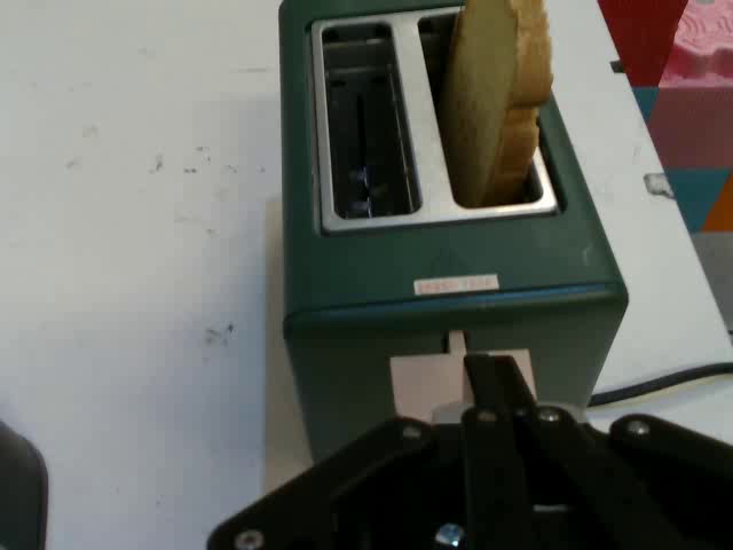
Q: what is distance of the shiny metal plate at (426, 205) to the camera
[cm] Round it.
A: About 27cm.
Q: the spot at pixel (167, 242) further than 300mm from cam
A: Yes.
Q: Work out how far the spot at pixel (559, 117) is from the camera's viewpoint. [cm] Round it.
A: About 30cm.
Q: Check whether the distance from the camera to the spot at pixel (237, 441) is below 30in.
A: Yes.
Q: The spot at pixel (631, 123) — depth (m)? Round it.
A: About 0.54m.
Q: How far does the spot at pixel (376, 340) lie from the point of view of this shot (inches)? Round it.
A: About 10in.
